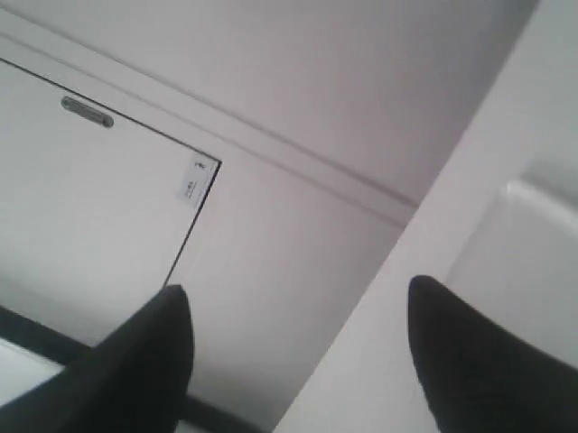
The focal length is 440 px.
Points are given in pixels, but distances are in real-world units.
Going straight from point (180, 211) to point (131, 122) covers 8 inches.
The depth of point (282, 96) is 34 inches.
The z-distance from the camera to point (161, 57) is 33 inches.
